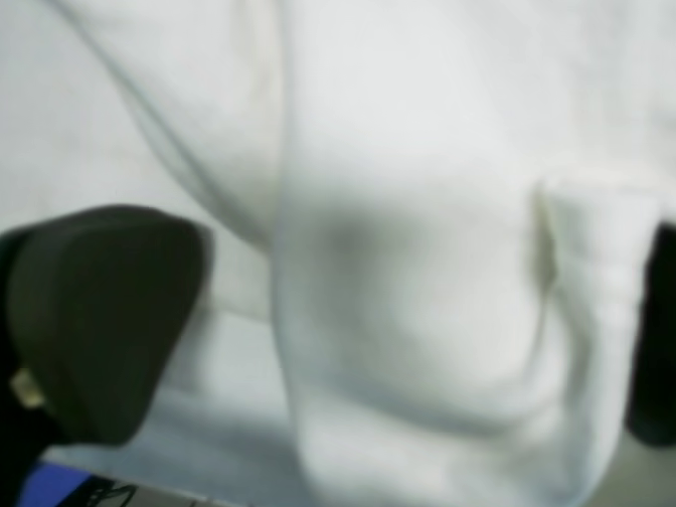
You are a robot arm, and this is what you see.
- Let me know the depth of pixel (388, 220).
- Roughly 4.9 inches
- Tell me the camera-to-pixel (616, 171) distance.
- Roughly 4.9 inches
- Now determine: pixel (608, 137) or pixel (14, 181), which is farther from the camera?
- Pixel (14, 181)
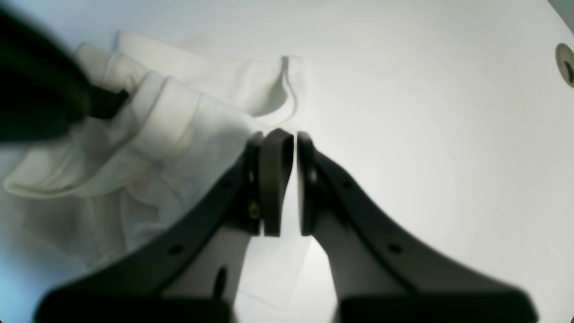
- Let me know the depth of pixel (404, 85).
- Roughly 10.6 inches
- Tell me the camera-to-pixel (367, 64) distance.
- Roughly 10.5 inches
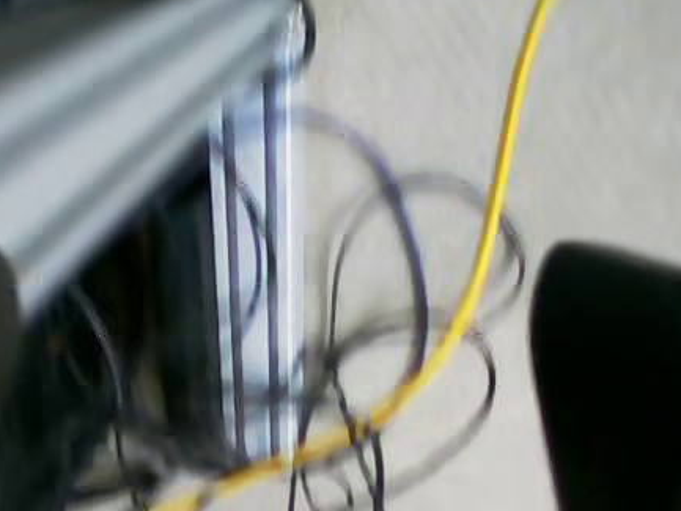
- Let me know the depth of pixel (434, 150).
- Roughly 22.4 inches
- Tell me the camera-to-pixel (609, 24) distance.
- Roughly 21.2 inches
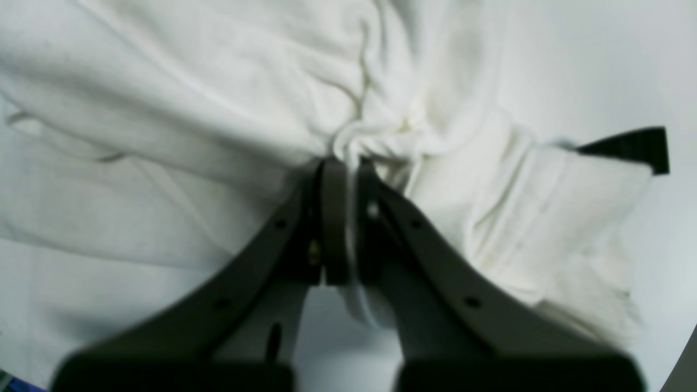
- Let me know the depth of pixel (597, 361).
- Roughly 1.5 inches
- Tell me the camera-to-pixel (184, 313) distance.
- Roughly 2.1 inches
